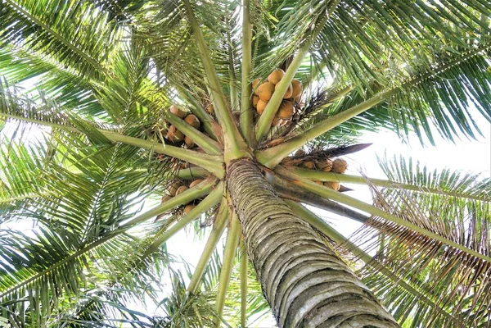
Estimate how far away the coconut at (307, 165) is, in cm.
371.5
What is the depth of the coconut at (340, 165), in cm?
373.6
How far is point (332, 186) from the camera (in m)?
3.81
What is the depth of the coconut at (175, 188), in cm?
390.6
